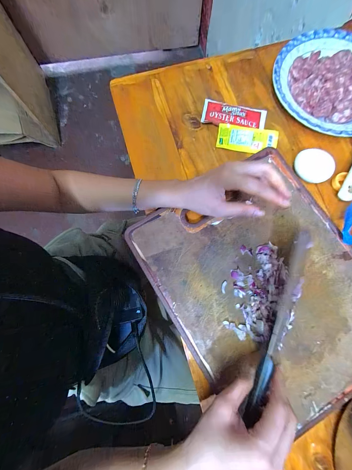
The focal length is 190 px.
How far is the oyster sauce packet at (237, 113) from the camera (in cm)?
34.7
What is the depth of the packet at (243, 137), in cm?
34.1
